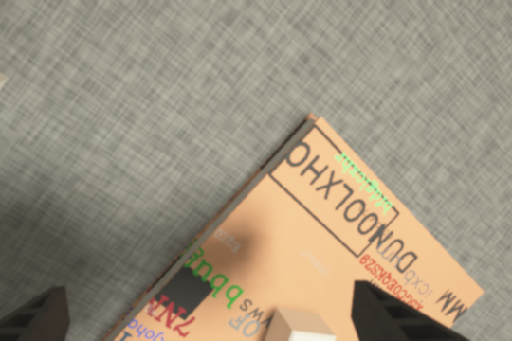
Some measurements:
If you compare the spot at x=281, y=97 and the spot at x=505, y=267, the one nearest the gripper jaws is the spot at x=281, y=97.
In the wrist camera frame, the gripper points at the spot at x=13, y=51 by going up.
Counting only the direction the gripper points, the spot at x=13, y=51 is ahead of the jaw tips by 47 millimetres.
Measured against the claw, the spot at x=13, y=51 lies left.
